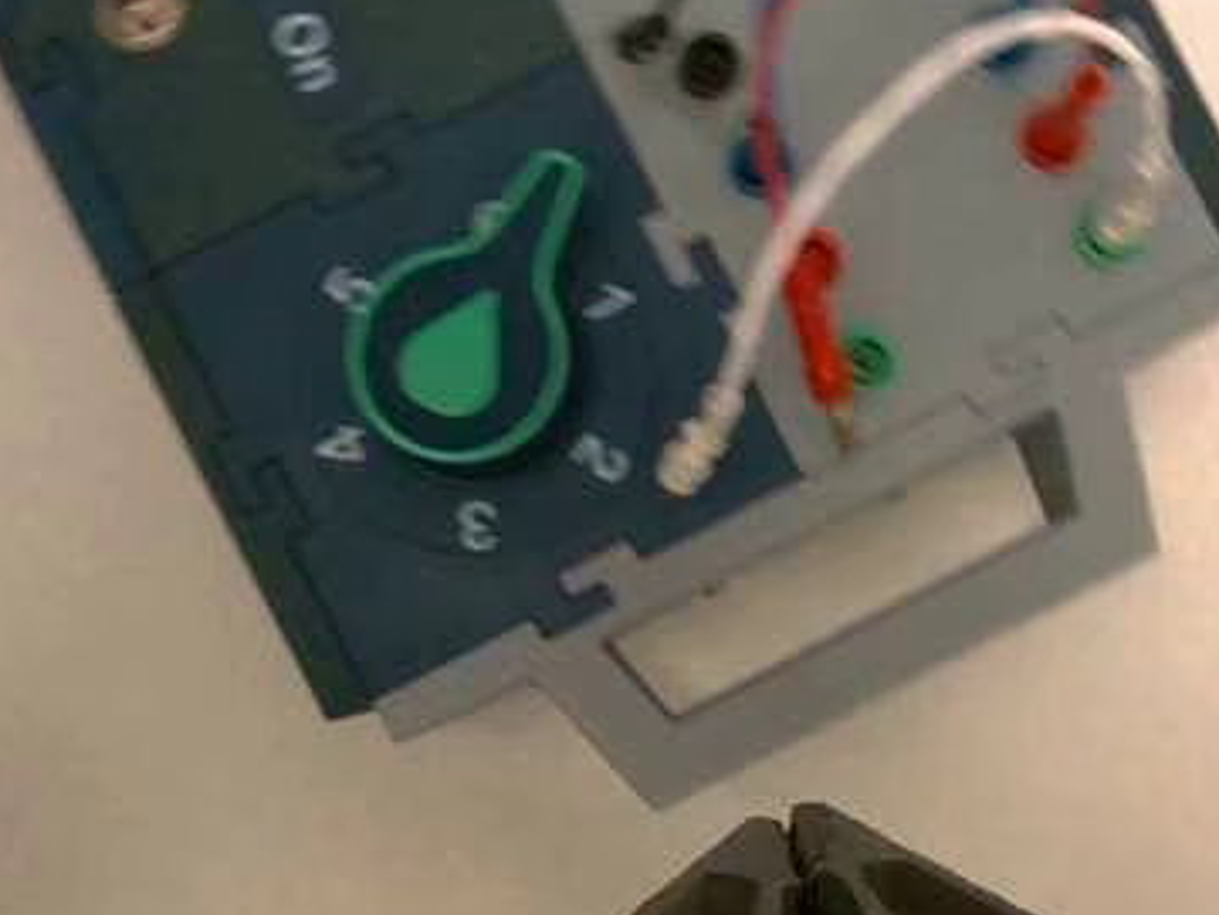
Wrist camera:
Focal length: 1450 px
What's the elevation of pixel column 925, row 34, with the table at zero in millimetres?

87 millimetres

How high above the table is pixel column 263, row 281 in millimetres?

87 millimetres

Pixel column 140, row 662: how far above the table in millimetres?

0 millimetres

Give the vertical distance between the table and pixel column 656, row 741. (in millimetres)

84 millimetres

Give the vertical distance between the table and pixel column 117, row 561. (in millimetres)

0 millimetres

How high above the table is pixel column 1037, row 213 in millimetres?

87 millimetres

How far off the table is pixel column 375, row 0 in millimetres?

87 millimetres

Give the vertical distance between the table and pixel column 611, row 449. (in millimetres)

87 millimetres

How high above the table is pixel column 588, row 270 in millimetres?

87 millimetres

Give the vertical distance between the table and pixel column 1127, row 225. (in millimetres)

92 millimetres

